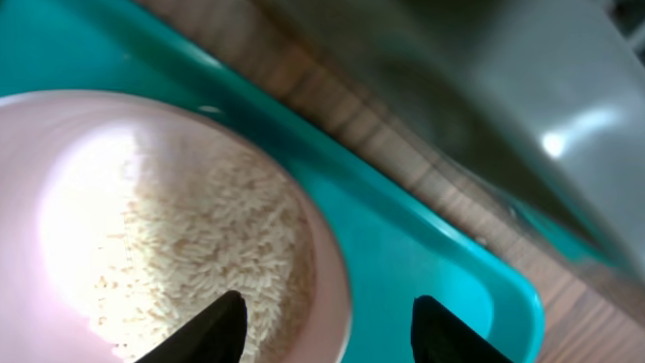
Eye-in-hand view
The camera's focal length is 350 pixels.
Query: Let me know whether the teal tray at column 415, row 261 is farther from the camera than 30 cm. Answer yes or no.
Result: no
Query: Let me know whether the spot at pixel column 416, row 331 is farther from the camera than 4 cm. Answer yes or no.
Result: yes
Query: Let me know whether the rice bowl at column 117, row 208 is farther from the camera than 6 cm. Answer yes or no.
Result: yes
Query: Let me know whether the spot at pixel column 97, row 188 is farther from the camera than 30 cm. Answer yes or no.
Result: no
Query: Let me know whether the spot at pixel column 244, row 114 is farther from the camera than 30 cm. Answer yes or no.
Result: no
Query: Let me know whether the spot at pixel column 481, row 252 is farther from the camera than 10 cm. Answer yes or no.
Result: yes
